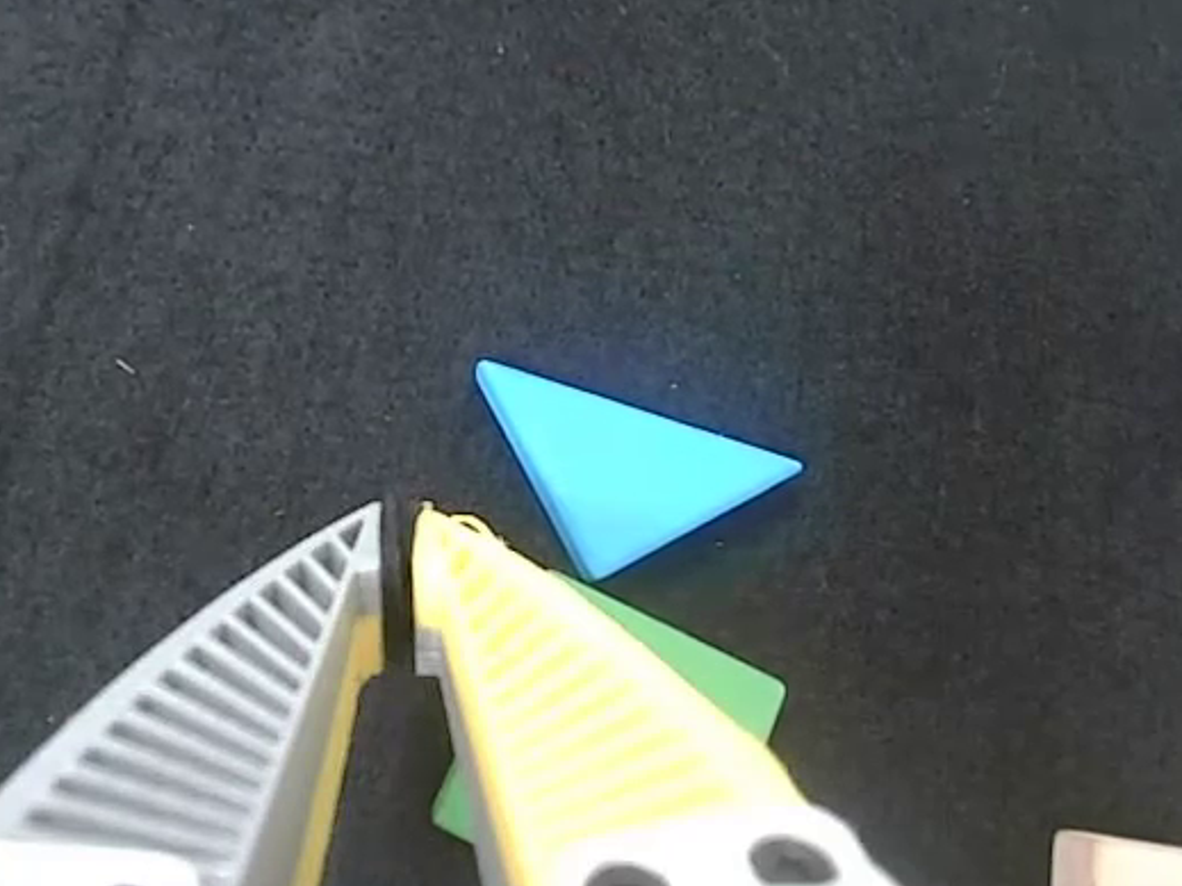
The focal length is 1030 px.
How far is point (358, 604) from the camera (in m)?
0.118
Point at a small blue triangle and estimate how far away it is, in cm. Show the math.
Pixel: (627, 479)
Opposite edges: (587, 576), (641, 409)
Apparent size = √((641 - 587)² + (576 - 409)²) = 176 px
True size ≈ 2.5 cm
Distance = focal length · true size / apparent size = 1030 · 2.5 / 176 = 14.6 cm
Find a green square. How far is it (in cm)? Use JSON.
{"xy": [739, 688], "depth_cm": 13.7}
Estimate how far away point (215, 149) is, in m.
0.157
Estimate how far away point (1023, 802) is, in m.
0.138
